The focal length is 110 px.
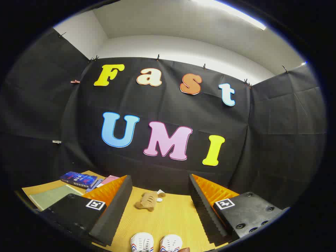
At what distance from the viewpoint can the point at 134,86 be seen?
3.247 ft

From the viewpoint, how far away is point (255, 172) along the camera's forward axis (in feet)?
2.517

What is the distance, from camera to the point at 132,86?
0.990 m

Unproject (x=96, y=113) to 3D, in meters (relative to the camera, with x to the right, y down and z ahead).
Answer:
(-0.685, -0.146, 0.954)

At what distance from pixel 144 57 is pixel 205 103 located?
0.881 metres

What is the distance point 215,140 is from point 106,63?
5.098 ft

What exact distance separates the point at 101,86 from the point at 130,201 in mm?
1225

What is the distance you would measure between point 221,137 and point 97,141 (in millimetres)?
1131

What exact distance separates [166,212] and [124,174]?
1.740 ft

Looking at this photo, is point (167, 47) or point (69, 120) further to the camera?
point (167, 47)

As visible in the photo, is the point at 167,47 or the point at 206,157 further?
the point at 167,47

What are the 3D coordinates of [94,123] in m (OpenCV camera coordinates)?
(-0.698, -0.032, 0.938)

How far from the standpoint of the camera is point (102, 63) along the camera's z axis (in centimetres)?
106.4

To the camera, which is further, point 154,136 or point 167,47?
point 167,47

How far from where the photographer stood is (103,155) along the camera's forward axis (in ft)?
2.906

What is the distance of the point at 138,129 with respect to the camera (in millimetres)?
915

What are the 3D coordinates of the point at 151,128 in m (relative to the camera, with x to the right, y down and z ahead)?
(-0.130, 0.027, 0.915)

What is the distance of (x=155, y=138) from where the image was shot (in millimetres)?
898

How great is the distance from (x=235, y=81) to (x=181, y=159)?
3.495 ft

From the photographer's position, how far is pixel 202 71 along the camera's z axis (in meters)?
1.000

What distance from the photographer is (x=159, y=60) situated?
1.030 m
